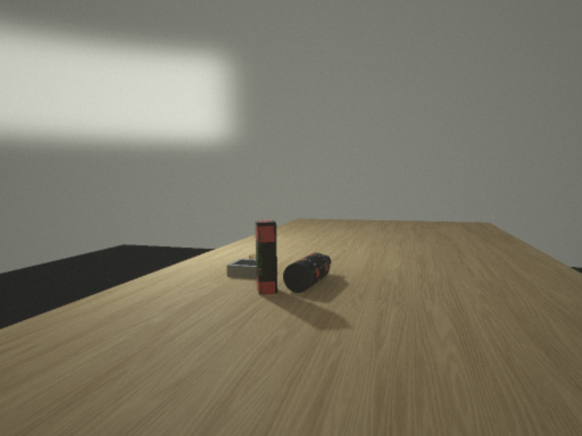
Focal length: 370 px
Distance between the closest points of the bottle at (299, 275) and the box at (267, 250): 1.3 cm
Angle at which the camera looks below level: 6 degrees
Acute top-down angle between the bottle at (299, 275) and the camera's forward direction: 26 degrees
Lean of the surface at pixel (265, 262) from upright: 0 degrees
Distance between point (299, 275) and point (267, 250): 7.8 cm
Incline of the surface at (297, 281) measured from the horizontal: 90 degrees
